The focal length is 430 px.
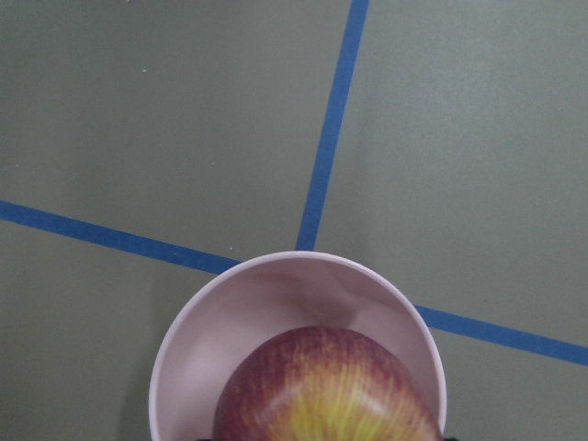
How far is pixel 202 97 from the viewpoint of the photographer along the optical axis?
0.793 ft

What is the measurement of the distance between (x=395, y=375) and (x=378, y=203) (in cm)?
10.5

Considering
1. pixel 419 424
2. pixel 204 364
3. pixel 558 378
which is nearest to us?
pixel 419 424

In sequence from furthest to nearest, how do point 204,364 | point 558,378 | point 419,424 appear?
1. point 558,378
2. point 204,364
3. point 419,424

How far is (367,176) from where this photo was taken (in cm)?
23.9

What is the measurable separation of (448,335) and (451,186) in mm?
83

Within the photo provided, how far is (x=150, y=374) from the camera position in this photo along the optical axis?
226 mm

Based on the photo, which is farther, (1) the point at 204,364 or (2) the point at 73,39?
(2) the point at 73,39

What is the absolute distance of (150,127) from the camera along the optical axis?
239 millimetres

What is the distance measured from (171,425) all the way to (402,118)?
19.6cm

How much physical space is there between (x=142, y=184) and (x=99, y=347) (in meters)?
0.091

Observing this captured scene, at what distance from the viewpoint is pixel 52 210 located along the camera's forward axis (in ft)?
0.765

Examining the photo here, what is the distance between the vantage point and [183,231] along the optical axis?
0.768 feet

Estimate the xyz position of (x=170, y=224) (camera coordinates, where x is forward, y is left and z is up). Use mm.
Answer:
(234, 68, -1)

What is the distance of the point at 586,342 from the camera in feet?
0.766

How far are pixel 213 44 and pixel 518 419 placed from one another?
26.8cm

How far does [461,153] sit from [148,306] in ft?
0.633

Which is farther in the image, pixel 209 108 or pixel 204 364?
pixel 209 108

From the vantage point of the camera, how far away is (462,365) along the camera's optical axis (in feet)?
0.755

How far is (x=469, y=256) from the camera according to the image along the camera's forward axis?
0.236m

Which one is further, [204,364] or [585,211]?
[585,211]

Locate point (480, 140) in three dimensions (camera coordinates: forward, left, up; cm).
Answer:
(24.3, -10.6, 4.7)

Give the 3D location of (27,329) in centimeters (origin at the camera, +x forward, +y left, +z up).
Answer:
(22.6, 14.2, -5.7)
